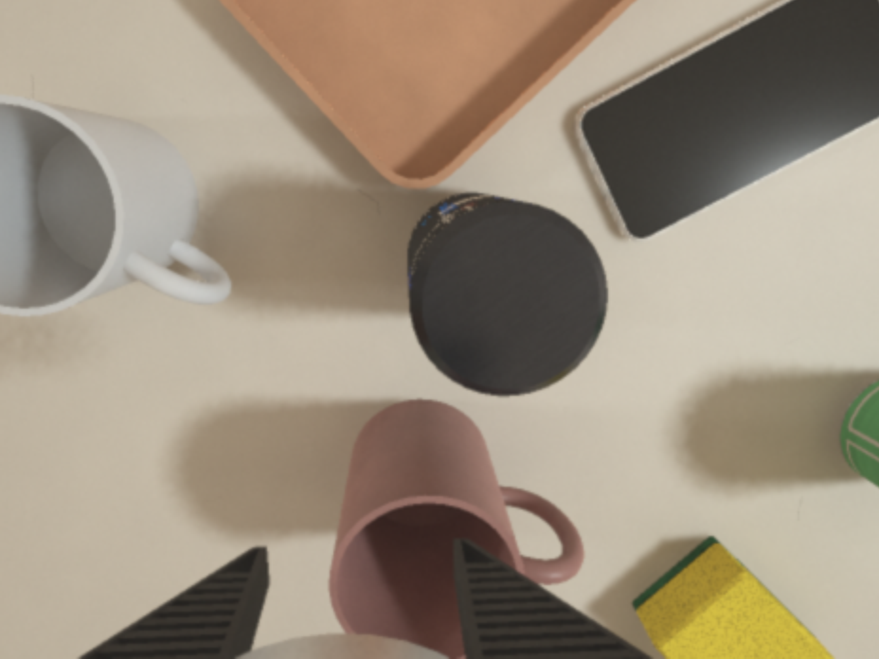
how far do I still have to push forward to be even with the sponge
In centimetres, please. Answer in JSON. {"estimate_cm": 14.3}
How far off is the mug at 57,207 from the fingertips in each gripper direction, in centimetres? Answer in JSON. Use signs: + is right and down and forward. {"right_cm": -16.1, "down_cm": -7.1, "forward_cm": 18.4}
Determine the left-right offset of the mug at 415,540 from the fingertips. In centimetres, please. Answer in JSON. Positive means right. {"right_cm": 1.9}
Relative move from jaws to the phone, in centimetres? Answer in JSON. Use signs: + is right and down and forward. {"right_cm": 18.0, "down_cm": -12.1, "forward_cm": 17.5}
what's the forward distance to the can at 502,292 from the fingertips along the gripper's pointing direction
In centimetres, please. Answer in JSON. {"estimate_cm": 6.2}
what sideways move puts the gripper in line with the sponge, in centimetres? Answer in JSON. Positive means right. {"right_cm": 18.0}
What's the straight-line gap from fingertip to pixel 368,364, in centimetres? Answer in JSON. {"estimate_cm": 18.5}
